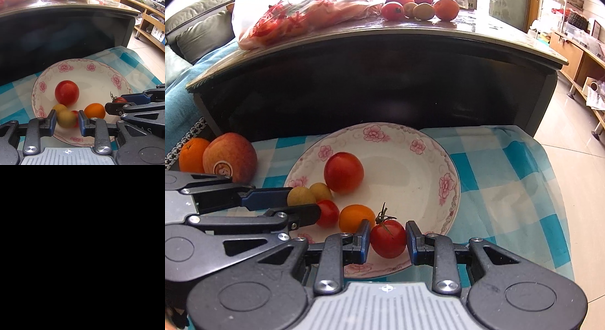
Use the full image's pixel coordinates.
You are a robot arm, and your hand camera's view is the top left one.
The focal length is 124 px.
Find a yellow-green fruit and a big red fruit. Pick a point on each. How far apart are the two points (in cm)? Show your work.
Yellow-green fruit: at (66, 119), depth: about 15.3 cm
Big red fruit: at (66, 93), depth: about 19.0 cm
Offset in the image plane: about 3.1 cm
Depth offset = 19.0 - 15.3 = 3.7 cm
Straight-line distance = sqrt(offset in the image plane^2 + depth offset^2) = sqrt(3.1^2 + 3.7^2) = 4.8 cm
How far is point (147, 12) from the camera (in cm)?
82.3
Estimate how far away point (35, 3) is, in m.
0.184
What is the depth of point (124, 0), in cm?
107.1
